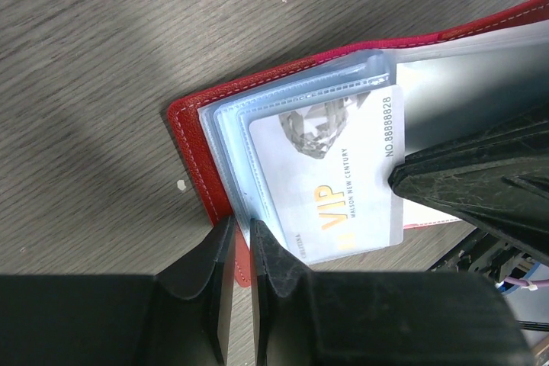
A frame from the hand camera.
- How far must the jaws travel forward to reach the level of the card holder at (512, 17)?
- approximately 3.2 cm
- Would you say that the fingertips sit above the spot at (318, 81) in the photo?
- no
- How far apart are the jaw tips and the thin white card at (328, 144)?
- approximately 5.4 cm
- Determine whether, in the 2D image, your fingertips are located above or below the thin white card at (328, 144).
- below
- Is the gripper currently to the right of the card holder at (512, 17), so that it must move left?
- no
